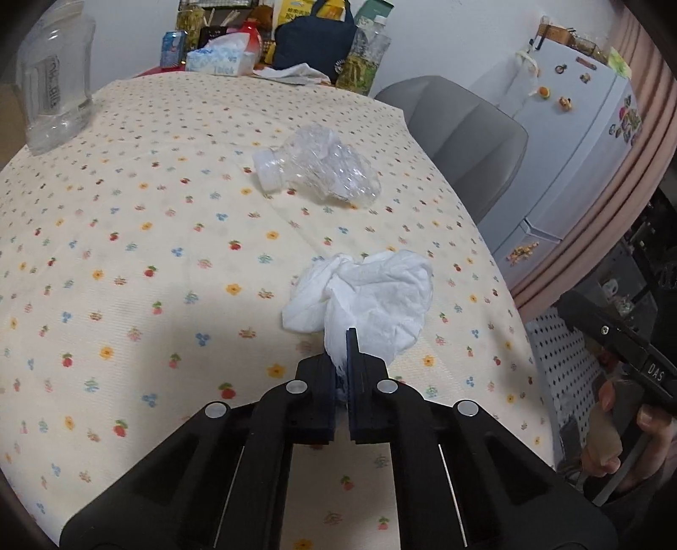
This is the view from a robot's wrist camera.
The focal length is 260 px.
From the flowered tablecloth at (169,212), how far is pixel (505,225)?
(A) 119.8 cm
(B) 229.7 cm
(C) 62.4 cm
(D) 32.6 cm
(A)
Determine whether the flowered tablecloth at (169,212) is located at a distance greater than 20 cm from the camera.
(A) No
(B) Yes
(A)
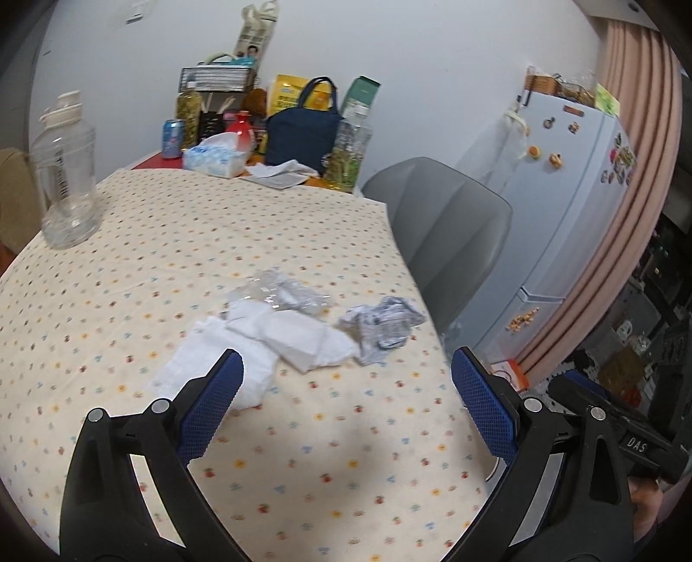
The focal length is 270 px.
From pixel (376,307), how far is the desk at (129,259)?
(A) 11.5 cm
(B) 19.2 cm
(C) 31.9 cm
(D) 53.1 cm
(C)
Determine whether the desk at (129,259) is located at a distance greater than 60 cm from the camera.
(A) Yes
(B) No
(B)
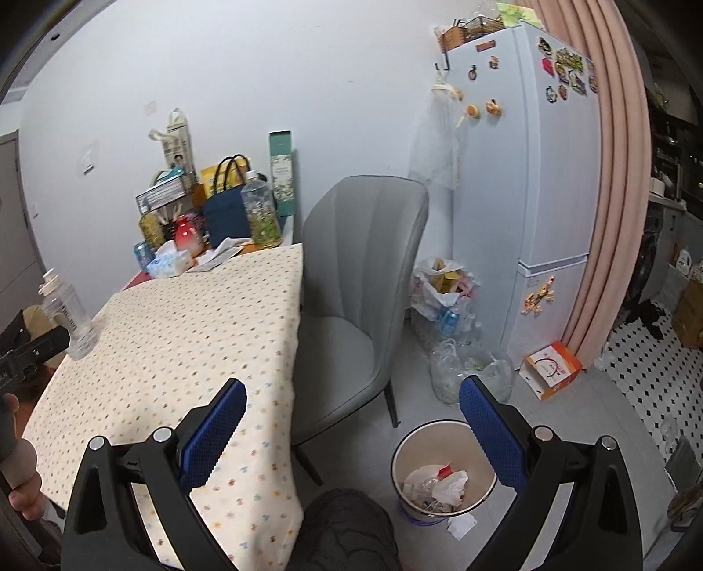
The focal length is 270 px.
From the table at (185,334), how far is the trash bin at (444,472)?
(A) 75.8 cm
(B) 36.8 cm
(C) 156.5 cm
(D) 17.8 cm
(A)
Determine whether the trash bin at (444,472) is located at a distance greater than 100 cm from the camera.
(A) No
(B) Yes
(A)
